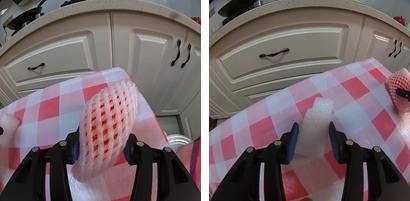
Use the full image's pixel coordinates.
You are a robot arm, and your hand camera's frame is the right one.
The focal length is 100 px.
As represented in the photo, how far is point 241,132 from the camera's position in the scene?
0.162m

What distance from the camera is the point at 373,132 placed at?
0.148 m

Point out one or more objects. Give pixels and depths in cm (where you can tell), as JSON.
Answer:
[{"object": "white foam block", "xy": [315, 123], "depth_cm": 12.0}, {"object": "net", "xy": [402, 87]}, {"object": "red-and-white checked tablecloth", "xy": [357, 98], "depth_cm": 19.1}]

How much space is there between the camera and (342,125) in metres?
0.163

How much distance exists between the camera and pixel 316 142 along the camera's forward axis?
111 mm

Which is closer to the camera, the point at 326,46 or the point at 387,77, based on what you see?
the point at 387,77

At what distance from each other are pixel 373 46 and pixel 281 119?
0.516m

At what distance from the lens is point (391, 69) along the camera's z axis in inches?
18.92

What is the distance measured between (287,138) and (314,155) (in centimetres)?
4.5

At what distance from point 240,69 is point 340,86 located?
45.8 centimetres

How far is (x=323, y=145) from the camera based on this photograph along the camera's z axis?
0.359 feet

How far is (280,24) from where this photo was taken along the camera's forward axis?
242 mm

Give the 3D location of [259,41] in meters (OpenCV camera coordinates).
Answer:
(-0.195, -0.228, 0.278)

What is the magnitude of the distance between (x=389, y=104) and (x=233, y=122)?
38.9 cm

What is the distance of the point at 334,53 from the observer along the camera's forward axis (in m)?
0.385

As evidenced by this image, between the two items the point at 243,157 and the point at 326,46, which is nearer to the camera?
the point at 243,157

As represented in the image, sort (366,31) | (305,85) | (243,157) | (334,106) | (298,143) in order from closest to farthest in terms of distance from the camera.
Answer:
1. (243,157)
2. (298,143)
3. (334,106)
4. (305,85)
5. (366,31)

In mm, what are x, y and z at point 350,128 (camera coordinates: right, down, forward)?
(75, 52, 158)
